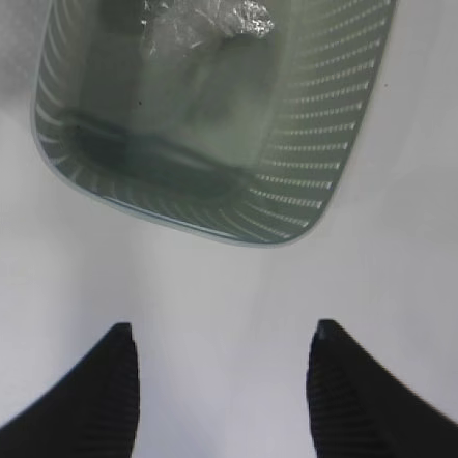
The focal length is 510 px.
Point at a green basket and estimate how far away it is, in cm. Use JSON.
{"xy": [328, 124], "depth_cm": 28.7}
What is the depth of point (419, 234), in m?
0.387
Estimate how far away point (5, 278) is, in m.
0.297
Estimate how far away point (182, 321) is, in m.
0.333
